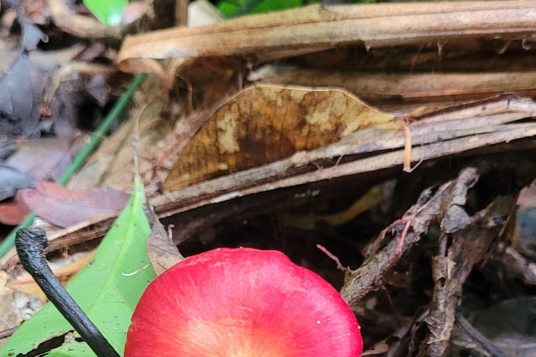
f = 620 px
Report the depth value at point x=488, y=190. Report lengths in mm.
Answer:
roughly 178 mm
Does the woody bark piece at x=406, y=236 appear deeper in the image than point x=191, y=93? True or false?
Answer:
false
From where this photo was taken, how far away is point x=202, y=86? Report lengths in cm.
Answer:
roughly 22.5 cm
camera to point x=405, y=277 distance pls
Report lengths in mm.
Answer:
roughly 175 mm
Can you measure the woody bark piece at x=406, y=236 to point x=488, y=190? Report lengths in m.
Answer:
roughly 0.033 m
